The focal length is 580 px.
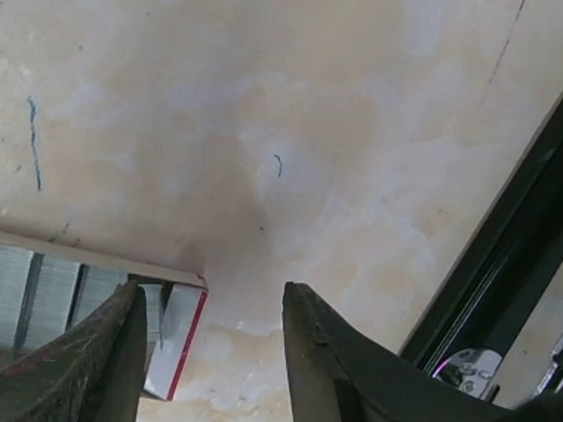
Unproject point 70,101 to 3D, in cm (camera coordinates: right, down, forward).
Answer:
(-5.4, -2.8, 14.6)

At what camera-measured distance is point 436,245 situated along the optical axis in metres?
0.18

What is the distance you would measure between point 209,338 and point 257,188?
0.159 ft

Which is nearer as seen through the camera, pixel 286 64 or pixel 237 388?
pixel 286 64

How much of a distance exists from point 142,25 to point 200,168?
0.04 m

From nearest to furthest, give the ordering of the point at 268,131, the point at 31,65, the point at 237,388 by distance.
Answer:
1. the point at 31,65
2. the point at 268,131
3. the point at 237,388

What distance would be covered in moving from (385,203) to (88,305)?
92 mm

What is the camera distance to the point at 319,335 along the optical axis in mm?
105

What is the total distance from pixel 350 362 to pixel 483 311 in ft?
0.35

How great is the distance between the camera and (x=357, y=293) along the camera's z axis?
18.3 centimetres

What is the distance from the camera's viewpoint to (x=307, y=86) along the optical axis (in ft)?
0.53

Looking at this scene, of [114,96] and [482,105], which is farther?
[482,105]

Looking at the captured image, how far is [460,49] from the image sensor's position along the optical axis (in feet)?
0.55

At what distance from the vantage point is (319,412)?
9.6cm

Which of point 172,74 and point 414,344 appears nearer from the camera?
point 172,74

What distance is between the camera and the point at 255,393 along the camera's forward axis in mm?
186

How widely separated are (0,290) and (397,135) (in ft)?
0.40

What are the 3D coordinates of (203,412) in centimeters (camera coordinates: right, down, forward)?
(-2.5, 6.4, 18.3)

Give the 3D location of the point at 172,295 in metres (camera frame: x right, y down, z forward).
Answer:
(-0.032, 0.025, 0.168)

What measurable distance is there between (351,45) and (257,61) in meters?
0.03

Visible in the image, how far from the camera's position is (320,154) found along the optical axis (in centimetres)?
16.7

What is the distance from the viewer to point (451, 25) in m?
0.17

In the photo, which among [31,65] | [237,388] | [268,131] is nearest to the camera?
[31,65]
